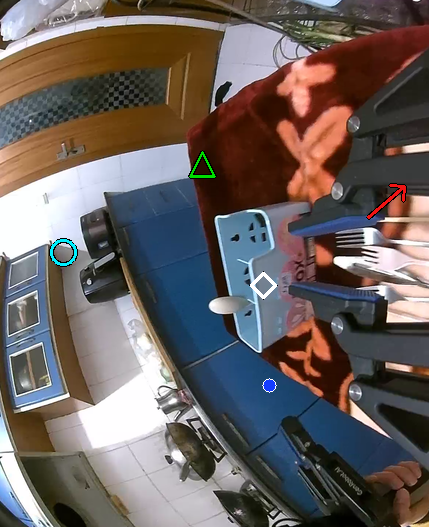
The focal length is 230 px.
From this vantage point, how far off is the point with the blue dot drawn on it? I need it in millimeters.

About 709 mm.

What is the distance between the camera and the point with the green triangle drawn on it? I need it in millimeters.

About 466 mm.

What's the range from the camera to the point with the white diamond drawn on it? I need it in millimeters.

About 257 mm.

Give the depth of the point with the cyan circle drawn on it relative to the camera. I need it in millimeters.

About 1459 mm.

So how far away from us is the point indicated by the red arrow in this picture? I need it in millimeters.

About 43 mm.

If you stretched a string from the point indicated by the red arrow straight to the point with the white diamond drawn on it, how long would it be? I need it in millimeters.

About 219 mm.

